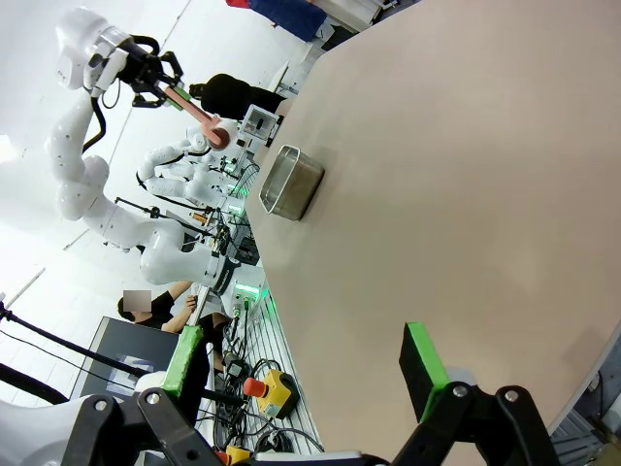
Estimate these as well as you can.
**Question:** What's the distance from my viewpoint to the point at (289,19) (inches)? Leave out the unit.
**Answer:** 105.7

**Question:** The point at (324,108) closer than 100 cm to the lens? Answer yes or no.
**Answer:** Yes

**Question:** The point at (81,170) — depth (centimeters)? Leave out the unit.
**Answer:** 77.9

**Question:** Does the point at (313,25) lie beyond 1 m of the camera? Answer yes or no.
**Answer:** Yes

